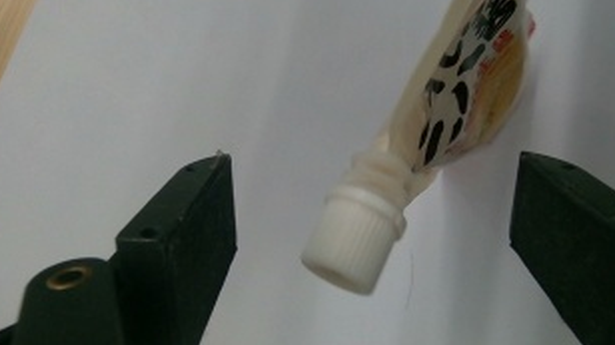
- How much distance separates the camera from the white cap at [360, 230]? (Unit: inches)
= 3.6
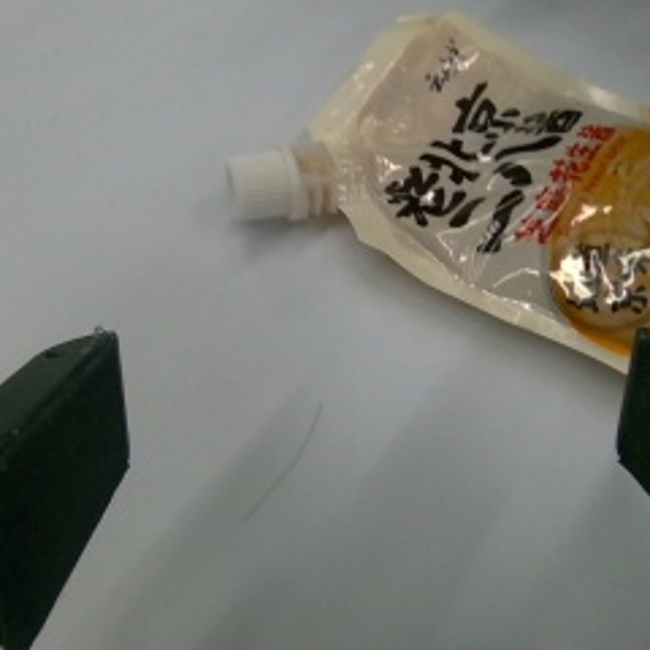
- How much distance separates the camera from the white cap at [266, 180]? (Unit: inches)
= 6.1
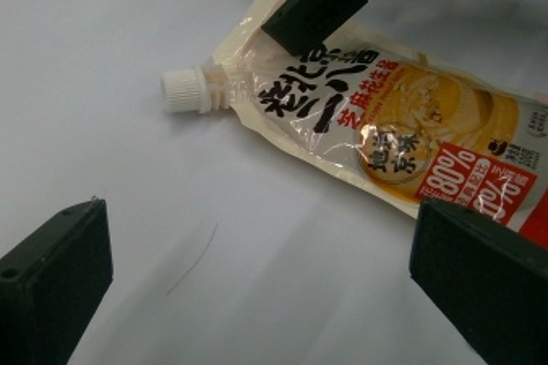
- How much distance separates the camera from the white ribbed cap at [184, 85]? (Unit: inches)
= 5.9
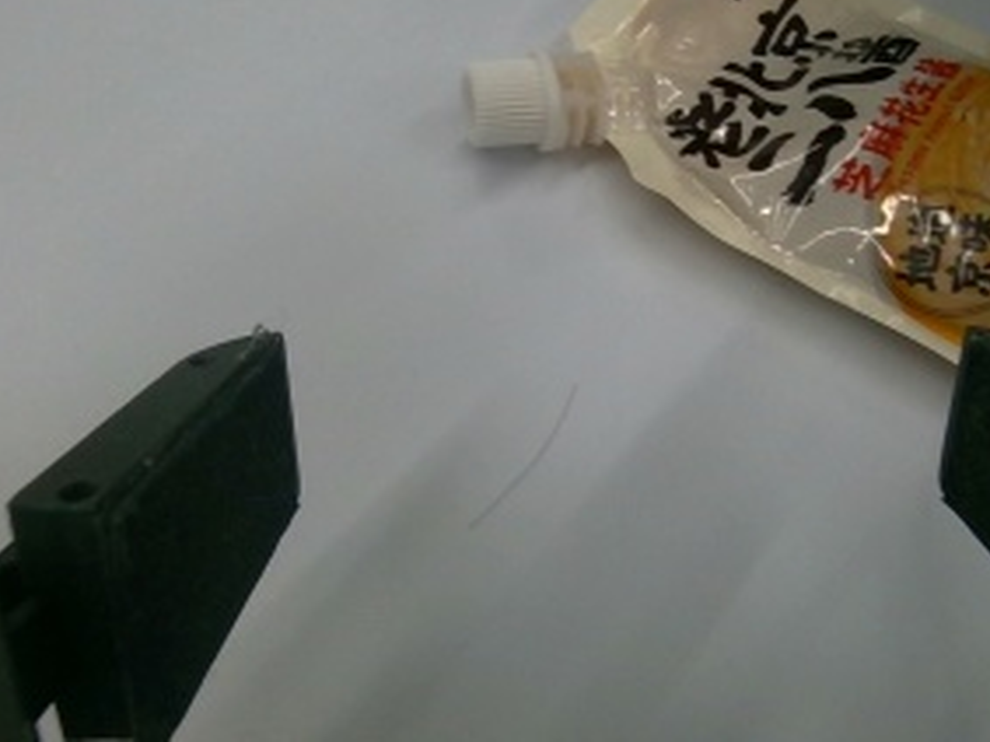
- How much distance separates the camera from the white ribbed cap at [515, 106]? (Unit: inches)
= 6.0
